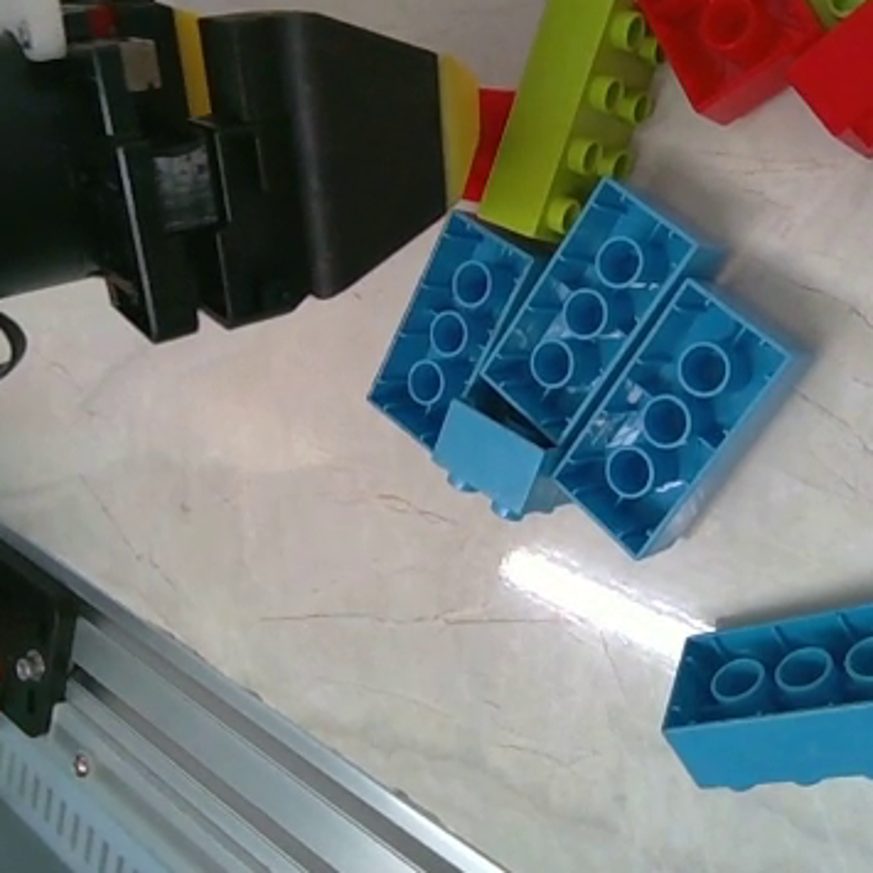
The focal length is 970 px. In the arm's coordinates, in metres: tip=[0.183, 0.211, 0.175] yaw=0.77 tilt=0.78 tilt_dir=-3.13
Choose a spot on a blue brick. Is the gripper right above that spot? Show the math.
Blue brick: at (812, 684)
Going straight down, the gripper lands at: (866, 528)
Error right in the image: about -0.005 m
Error up in the image: about -0.031 m
Image right, in the arm's axes = (cos(yaw), sin(yaw)) = (cos(0.77), sin(0.77)) = (0.718, 0.696)
Image up, in the arm's axes = (-sin(yaw), cos(yaw)) = (-0.696, 0.718)
Move = error right * image right + error up * image up = -0.005 * (0.718, 0.696) + (-0.031) * (-0.696, 0.718) = (0.018, -0.026) m
Target = tip + move = (0.183, 0.211) + (0.018, -0.026) = (0.201, 0.185) m
Distance to move = sqrt(0.018^2 + (-0.026)^2) = 0.032 m
Lined up (within 0.02 m)? 0.032 >= 0.02, so no
